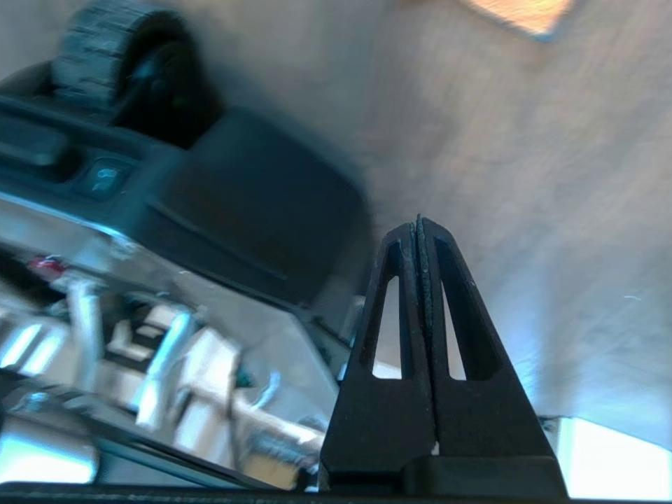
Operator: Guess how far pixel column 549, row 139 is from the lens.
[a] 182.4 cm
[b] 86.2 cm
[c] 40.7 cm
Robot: c
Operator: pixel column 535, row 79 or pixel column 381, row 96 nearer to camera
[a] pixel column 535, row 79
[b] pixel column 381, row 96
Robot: a
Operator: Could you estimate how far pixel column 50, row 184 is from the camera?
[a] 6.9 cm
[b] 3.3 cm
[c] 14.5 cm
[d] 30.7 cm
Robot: d
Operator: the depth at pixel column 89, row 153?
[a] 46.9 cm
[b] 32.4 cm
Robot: b
